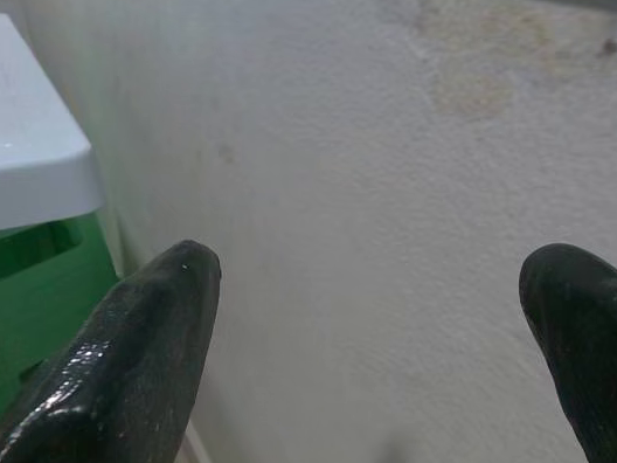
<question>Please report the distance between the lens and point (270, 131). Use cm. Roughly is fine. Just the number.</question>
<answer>34</answer>
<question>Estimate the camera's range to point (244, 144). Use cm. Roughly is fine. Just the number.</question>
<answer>38</answer>
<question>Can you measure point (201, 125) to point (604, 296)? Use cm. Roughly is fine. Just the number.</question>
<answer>41</answer>
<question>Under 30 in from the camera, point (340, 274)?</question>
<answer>yes</answer>
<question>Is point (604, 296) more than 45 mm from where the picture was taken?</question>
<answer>yes</answer>
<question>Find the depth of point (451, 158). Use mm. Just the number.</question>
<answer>202</answer>
